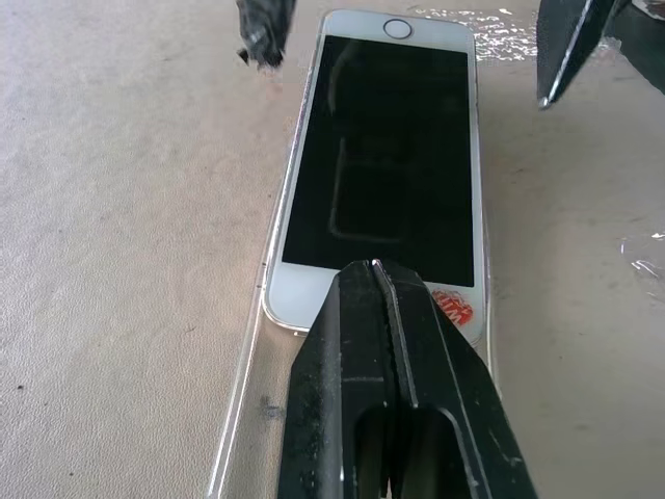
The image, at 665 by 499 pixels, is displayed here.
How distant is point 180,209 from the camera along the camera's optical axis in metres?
0.129

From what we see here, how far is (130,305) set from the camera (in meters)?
0.109

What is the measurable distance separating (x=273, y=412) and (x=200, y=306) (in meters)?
0.035

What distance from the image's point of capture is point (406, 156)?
0.120m

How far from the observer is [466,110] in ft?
0.422

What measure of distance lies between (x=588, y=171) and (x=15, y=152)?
19.8 centimetres

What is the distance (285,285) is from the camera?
100mm

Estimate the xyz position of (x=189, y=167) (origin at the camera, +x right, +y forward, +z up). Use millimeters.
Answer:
(-49, 140, 28)

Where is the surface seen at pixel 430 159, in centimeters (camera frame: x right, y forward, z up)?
(2.9, 12.0, 2.7)

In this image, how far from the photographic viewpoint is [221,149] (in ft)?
0.475

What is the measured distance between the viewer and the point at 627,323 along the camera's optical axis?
10.9cm

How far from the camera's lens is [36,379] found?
0.318 ft

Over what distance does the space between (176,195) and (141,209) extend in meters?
0.011

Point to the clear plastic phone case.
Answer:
(241, 411)

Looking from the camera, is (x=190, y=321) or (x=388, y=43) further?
(x=388, y=43)

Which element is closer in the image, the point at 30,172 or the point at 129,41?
the point at 30,172

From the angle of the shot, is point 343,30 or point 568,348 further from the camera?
point 343,30

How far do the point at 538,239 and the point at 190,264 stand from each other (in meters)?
0.103

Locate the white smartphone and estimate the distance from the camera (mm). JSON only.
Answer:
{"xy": [387, 156], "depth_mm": 121}
